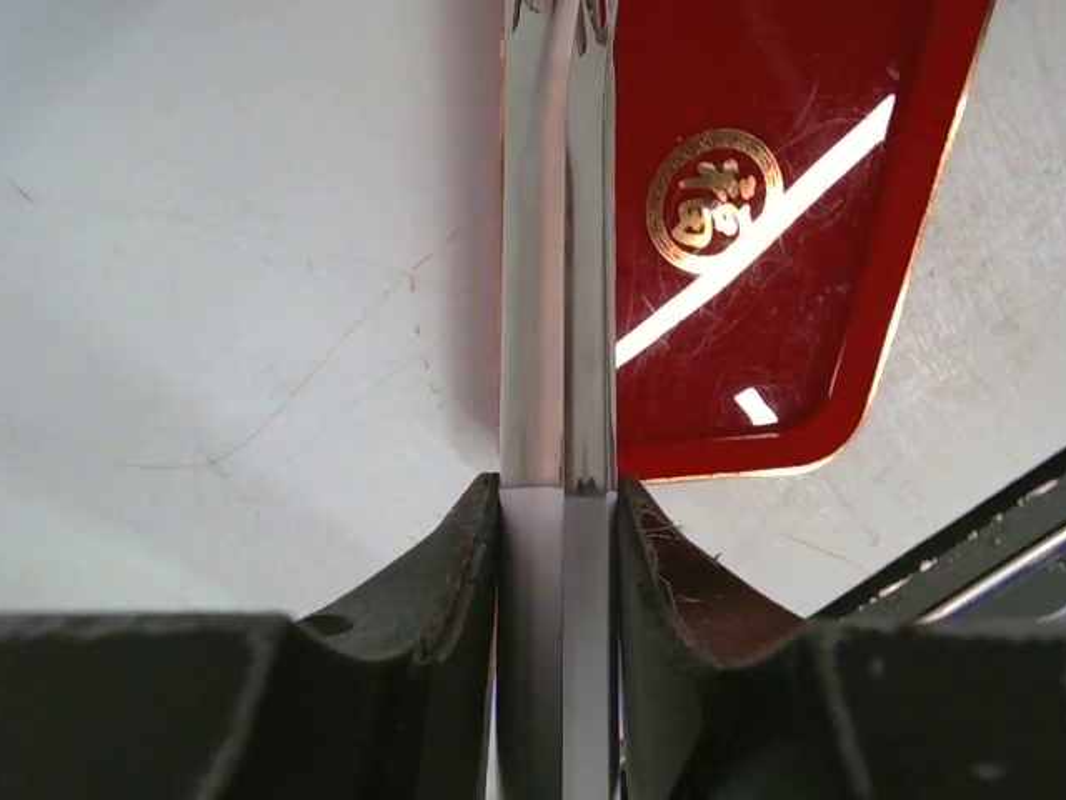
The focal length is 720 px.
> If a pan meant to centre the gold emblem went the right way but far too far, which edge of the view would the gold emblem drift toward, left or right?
Left
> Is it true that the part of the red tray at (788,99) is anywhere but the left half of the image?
Yes
